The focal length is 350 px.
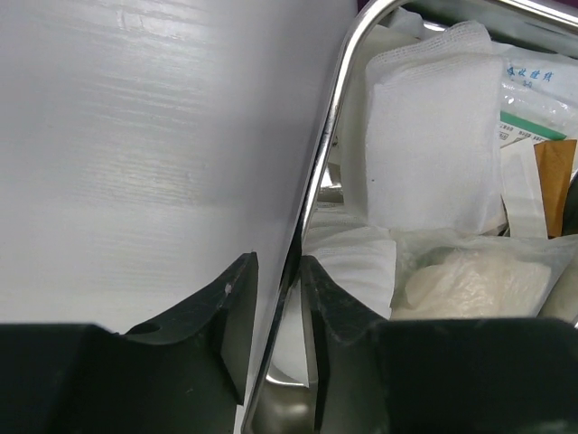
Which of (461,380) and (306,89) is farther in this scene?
(306,89)

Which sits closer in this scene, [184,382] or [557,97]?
[184,382]

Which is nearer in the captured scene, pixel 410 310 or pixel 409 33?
pixel 409 33

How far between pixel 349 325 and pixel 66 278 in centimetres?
16.9

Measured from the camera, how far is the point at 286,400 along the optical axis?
20.3 cm

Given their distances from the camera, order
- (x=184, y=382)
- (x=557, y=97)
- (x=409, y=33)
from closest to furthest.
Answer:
(x=184, y=382), (x=409, y=33), (x=557, y=97)

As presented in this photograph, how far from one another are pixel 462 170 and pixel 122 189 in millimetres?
147

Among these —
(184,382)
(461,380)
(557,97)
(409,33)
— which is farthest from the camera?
(557,97)

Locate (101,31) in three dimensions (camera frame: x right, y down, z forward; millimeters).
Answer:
(-73, -73, 133)

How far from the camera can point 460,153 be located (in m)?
0.128

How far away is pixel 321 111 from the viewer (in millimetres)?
157

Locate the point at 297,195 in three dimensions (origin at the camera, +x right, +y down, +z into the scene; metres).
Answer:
(0.003, -0.013, 0.175)

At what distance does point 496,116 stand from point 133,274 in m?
0.180

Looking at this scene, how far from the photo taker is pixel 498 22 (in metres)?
0.122

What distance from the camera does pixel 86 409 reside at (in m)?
0.035

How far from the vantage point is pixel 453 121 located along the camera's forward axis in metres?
0.122

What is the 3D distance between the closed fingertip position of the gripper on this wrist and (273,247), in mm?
38

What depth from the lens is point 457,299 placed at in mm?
163

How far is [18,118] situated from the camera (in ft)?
0.474

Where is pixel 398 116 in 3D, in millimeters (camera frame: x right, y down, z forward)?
(36, -36, 118)

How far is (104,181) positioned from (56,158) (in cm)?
2.1

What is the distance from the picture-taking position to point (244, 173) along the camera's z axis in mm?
167

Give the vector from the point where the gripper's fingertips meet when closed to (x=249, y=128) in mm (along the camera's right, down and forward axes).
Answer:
(-13, -58, 8)

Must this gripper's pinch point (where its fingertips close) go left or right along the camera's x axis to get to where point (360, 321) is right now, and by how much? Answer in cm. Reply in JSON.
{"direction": "right", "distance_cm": 2.1}

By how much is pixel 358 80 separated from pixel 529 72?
8.3cm

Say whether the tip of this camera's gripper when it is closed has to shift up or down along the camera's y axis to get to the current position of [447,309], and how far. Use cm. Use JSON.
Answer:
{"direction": "down", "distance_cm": 2.5}

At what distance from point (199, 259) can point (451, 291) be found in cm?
12.5
